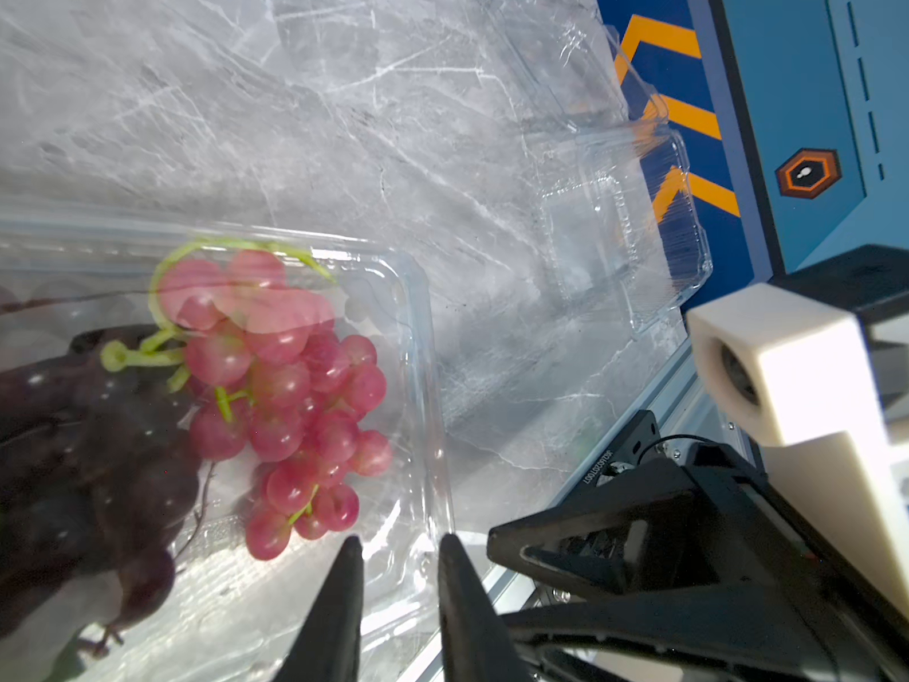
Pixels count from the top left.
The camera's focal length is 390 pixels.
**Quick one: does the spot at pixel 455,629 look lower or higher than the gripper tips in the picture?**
Lower.

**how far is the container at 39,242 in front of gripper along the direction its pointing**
Approximately 3.1 inches.

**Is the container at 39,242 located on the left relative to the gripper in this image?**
Yes.

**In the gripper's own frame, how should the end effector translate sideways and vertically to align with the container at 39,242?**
Left by 5.3 inches, up by 2.1 inches.

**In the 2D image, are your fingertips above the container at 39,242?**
No.

